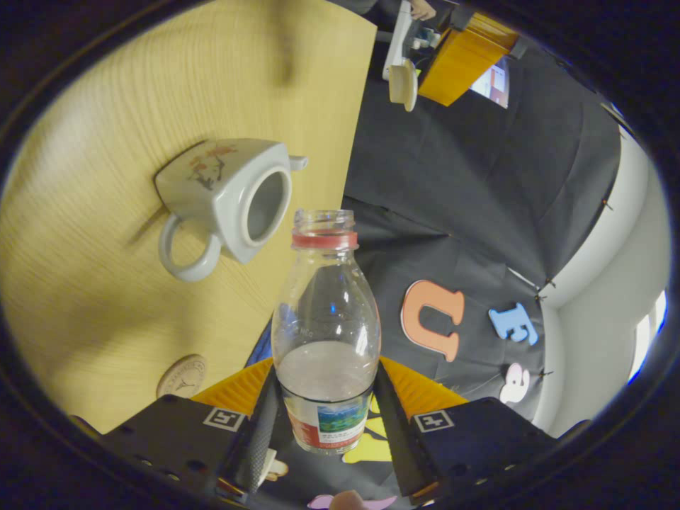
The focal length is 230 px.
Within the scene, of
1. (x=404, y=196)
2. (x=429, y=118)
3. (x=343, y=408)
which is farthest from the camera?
(x=404, y=196)

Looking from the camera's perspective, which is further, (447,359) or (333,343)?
(447,359)

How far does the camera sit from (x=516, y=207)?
95.4cm

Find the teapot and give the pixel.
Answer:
(230, 202)

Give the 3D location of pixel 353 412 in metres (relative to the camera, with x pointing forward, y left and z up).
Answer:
(0.099, -0.009, -0.101)

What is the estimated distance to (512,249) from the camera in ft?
3.579

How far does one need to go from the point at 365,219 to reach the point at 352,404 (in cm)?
101.3

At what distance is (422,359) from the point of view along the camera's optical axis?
656mm

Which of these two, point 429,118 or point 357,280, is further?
point 429,118

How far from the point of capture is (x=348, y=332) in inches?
3.88

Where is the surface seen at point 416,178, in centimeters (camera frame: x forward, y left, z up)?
(101.5, -37.8, 42.4)

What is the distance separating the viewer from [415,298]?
0.799m

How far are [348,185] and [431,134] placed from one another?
0.516m

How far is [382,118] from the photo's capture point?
0.866m

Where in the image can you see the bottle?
(326,333)

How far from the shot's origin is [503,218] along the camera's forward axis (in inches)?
39.97

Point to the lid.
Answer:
(402, 83)

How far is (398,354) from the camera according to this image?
2.114ft

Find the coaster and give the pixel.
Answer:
(182, 376)

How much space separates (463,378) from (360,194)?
1.048 meters

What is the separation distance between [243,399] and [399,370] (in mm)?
87
